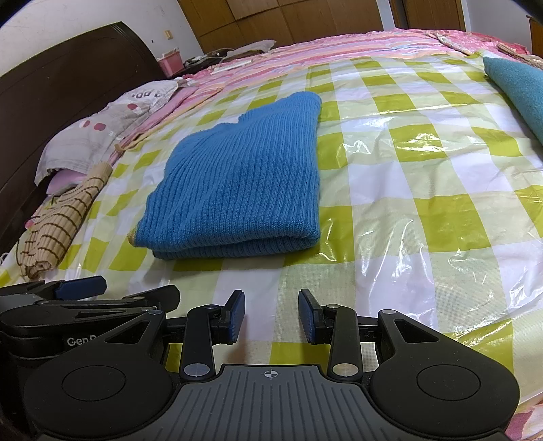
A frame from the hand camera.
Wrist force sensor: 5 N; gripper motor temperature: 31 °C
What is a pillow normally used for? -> It is normally used to support the head while resting or sleeping.
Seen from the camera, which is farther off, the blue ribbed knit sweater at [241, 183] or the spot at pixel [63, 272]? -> The spot at pixel [63, 272].
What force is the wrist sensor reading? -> 5 N
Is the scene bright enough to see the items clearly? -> Yes, the scene is well lit and the items are easy to see.
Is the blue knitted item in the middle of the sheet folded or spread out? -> It is folded.
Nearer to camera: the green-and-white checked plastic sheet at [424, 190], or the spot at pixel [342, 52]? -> The green-and-white checked plastic sheet at [424, 190].
